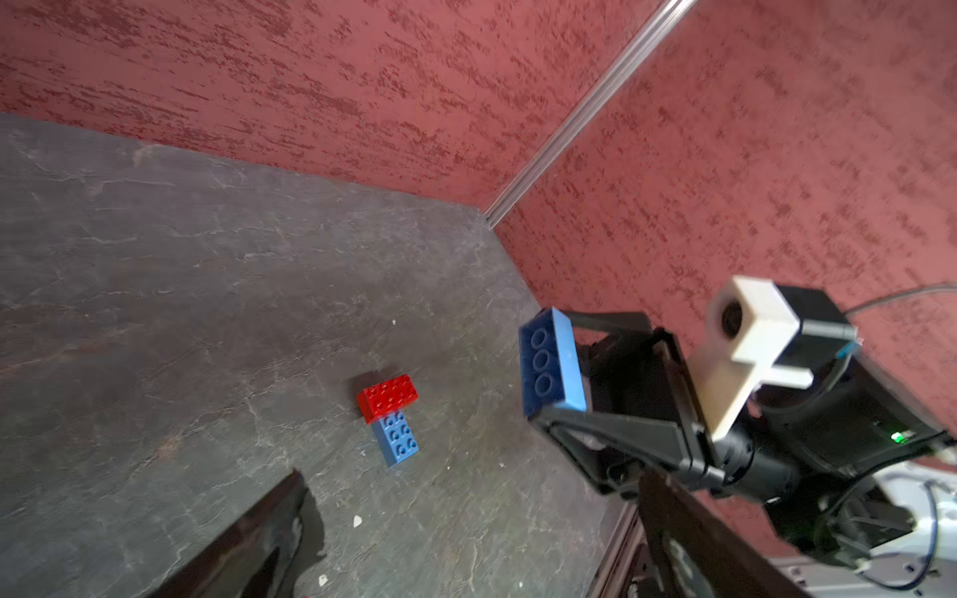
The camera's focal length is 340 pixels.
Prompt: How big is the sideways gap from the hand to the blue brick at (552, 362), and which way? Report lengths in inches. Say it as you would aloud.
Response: Two inches right

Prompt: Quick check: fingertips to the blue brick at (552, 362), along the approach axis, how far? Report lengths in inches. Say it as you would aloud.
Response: Four inches

